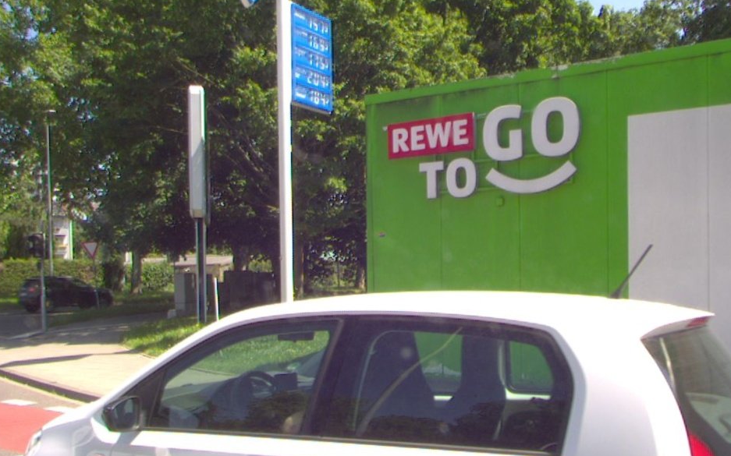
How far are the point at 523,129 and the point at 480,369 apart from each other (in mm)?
6849

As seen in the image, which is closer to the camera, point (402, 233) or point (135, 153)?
point (402, 233)

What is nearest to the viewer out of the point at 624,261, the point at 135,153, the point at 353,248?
the point at 624,261

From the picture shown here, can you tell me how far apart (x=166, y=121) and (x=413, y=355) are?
2303cm

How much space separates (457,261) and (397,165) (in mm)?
1569

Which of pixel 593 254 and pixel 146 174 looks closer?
pixel 593 254

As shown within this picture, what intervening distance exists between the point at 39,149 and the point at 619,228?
43.8 m

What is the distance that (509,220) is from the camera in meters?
9.63

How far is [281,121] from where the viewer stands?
48.3ft

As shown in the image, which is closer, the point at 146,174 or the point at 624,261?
the point at 624,261

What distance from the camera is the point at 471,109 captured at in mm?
9978

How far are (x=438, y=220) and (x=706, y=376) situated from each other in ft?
24.1

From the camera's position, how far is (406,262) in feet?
34.2

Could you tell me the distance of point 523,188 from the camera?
9.43 metres

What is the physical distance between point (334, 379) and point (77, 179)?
143ft

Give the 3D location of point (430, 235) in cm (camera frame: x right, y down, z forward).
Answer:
(87, 10, 1024)

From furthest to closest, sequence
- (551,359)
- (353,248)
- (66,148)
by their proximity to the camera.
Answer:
(66,148)
(353,248)
(551,359)

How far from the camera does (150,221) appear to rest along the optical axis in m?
22.8

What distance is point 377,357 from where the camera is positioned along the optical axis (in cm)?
276

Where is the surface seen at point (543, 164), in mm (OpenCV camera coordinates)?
(2182, -733, 9398)

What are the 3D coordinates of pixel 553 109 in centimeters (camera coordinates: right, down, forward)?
(226, -136, 924)

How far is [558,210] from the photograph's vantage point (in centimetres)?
926

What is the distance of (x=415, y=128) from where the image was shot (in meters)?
10.3
